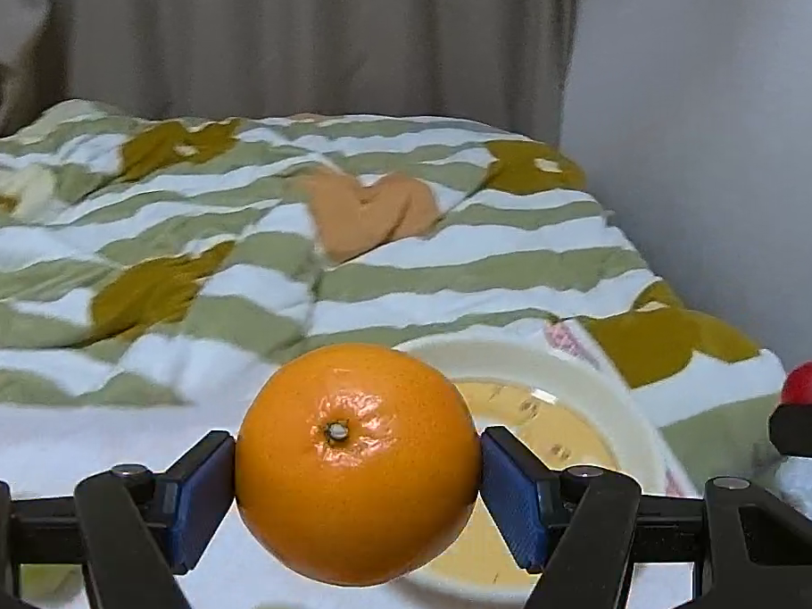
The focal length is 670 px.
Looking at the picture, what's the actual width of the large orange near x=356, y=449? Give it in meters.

0.052 meters

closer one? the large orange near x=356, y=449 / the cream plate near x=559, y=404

the large orange

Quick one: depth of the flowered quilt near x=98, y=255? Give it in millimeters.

884 millimeters

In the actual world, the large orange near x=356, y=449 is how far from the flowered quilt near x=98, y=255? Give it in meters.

0.841 meters

